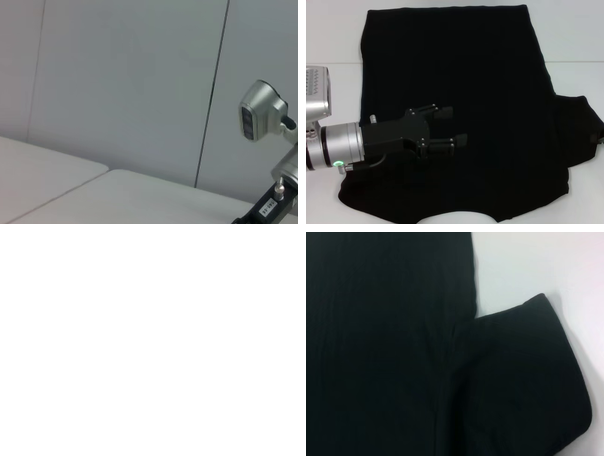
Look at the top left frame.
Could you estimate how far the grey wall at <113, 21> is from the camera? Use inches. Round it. About 35 inches
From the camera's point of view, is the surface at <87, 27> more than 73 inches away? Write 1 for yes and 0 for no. 0
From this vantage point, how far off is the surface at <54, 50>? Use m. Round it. About 0.94 metres
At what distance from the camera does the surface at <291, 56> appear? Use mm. About 817 millimetres
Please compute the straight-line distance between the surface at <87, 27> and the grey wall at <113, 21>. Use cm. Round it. About 6 centimetres
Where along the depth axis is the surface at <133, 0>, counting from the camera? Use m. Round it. About 0.88 metres
